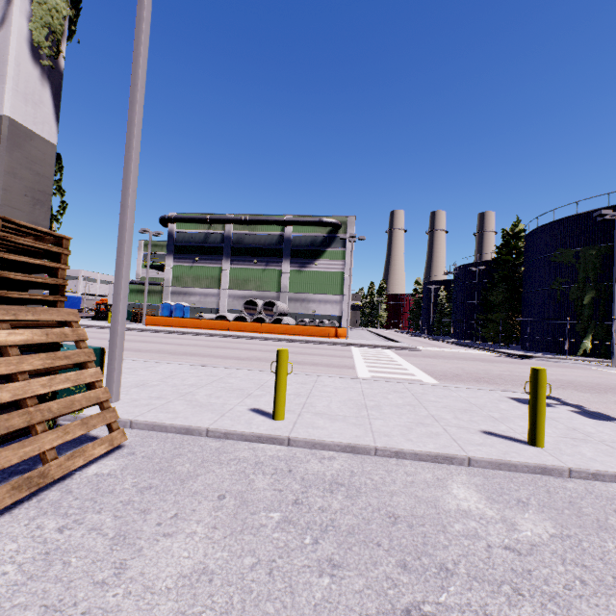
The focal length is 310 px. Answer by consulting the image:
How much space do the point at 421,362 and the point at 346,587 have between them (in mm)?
15864

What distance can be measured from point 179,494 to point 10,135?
6691 millimetres

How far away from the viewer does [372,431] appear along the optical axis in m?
4.91

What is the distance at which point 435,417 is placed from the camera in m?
5.91

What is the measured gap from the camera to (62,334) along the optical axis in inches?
155

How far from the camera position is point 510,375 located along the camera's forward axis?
13836 mm

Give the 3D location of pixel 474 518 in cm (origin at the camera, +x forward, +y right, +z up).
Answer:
(306, 165, -209)

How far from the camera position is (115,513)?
281 centimetres

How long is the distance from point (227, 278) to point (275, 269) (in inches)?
255

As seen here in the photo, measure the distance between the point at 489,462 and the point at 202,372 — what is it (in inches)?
289

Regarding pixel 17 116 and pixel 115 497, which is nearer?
pixel 115 497

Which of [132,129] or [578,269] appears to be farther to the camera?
[578,269]

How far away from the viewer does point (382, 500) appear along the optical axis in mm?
3266

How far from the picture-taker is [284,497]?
323 cm

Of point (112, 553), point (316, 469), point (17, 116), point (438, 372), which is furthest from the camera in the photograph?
point (438, 372)

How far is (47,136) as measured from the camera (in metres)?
6.07

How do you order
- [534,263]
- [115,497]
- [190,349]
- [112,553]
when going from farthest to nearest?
[534,263], [190,349], [115,497], [112,553]

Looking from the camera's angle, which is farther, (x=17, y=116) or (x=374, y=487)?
(x=17, y=116)

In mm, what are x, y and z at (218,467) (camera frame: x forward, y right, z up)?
(3768, -1101, -1949)

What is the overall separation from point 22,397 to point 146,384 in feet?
13.4

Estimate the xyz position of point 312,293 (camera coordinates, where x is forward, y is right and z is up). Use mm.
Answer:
(39156, 551, 1897)

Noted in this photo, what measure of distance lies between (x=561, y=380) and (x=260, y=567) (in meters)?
15.9

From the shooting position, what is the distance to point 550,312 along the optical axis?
92.2 feet
